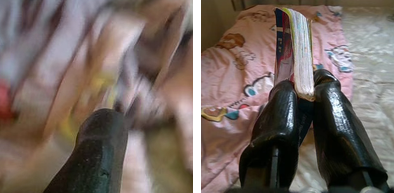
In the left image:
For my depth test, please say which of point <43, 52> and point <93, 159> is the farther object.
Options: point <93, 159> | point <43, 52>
point <43, 52>
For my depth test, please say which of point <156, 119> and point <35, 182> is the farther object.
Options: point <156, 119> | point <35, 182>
point <156, 119>
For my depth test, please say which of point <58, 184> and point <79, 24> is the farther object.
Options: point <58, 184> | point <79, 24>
point <79, 24>
